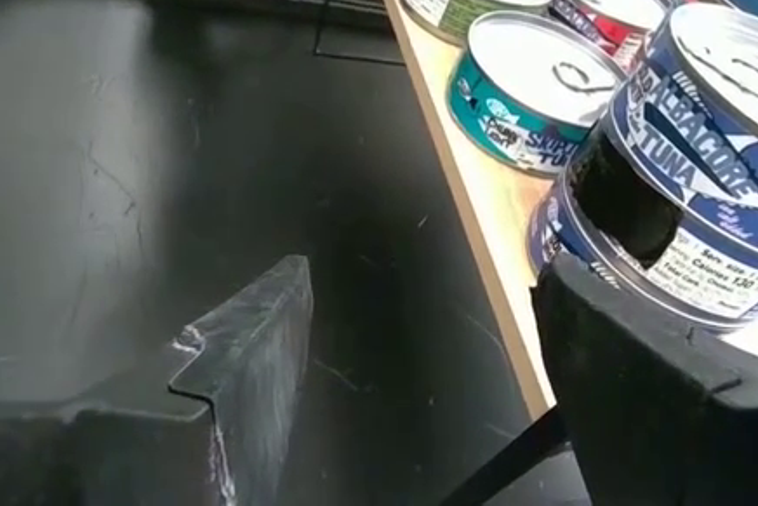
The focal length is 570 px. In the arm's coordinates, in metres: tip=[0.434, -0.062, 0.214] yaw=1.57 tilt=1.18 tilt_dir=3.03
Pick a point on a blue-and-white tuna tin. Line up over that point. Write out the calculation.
Blue-and-white tuna tin: at (731, 178)
Spot straight below the gripper: below the picture
Gap right in the picture ~ 0.081 m
Gap up in the picture ~ 0.041 m
Picture right, in the arm's axes = (cos(yaw), sin(yaw)) = (cos(1.57), sin(1.57)) = (0.001, 1.000)
Picture up, in the arm's axes = (-sin(yaw), cos(yaw)) = (-1.000, 0.001)
Move = gap right * picture right + gap up * picture up = 0.081 * (0.001, 1.000) + 0.041 * (-1.000, 0.001) = (-0.041, 0.081) m
Target = tip + move = (0.434, -0.062) + (-0.041, 0.081) = (0.393, 0.019) m
Length of the move = sqrt((-0.041)**2 + 0.081**2) = 0.091 m
Lined up before the move (within 0.02 m)? 0.091 >= 0.02, so no
